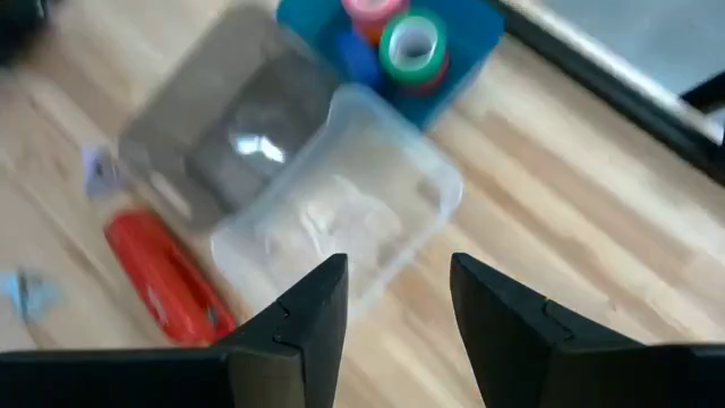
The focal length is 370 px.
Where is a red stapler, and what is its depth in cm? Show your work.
Position in the image: (193, 315)
Opposite edges: (141, 296), (192, 260)
Size in the image = sqrt((192 - 141)^2 + (296 - 260)^2) = 62 px
Real size ≈ 6.1 cm
Distance = focal length * real size / size in the image = 370 * 6.1 / 62 = 36.4 cm
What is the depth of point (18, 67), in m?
0.475
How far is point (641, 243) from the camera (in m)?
0.335
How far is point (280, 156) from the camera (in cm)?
40.3
